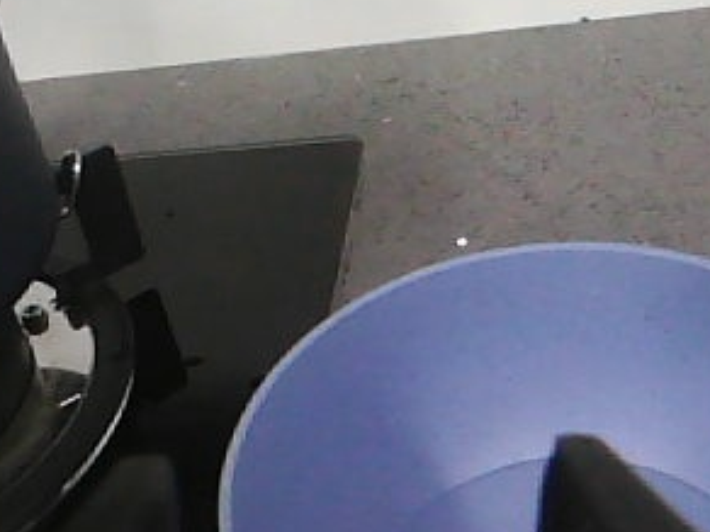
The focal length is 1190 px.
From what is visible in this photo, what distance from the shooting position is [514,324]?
33.4cm

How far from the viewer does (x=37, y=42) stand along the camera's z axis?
2.049 ft

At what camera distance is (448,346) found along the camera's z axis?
0.33 metres

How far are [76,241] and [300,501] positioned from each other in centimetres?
19.4

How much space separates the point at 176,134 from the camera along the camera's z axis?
1.851 feet

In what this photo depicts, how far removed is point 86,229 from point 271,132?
0.14 meters

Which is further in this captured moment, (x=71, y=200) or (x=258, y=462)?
(x=71, y=200)

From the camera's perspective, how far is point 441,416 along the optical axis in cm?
33.7

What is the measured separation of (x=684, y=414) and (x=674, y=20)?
0.997 ft

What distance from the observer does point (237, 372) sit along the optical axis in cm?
41.2

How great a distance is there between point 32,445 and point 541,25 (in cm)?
33.5

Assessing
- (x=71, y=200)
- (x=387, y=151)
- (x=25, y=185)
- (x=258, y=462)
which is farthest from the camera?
(x=387, y=151)

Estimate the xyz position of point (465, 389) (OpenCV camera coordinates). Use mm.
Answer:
(31, 35, 337)

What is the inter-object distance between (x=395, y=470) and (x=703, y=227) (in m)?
0.18

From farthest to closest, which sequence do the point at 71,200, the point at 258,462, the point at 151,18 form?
the point at 151,18, the point at 71,200, the point at 258,462

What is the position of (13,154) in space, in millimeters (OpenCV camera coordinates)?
(-100, -33, 349)

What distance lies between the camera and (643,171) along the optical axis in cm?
47.7

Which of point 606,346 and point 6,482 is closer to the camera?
point 606,346

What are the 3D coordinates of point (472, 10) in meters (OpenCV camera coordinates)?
(0.061, -0.131, 0.604)

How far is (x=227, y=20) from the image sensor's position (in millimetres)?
612

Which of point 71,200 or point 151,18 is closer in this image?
point 71,200

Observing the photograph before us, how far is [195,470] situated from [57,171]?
4.83 inches

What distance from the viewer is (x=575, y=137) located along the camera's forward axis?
505mm
